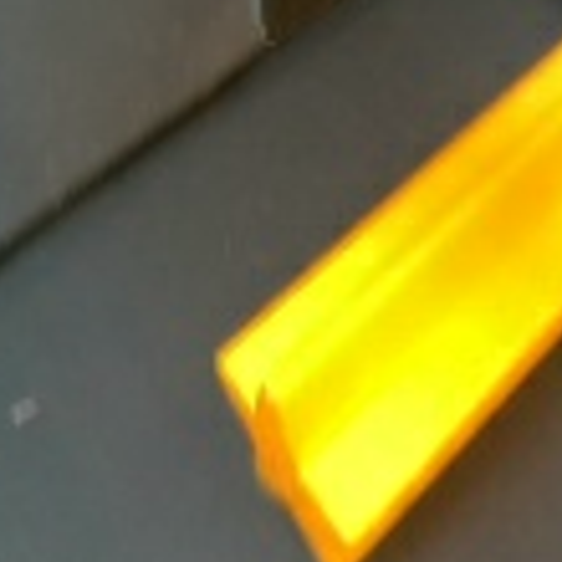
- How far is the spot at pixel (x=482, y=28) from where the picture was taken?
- 30.5 cm
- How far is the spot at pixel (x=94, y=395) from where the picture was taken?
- 24.7 cm
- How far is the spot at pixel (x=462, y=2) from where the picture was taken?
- 31.3 cm
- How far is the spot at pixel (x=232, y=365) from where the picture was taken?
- 20.5 cm
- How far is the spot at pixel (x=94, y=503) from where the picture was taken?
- 23.0 cm
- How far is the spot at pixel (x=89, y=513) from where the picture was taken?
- 22.9 cm
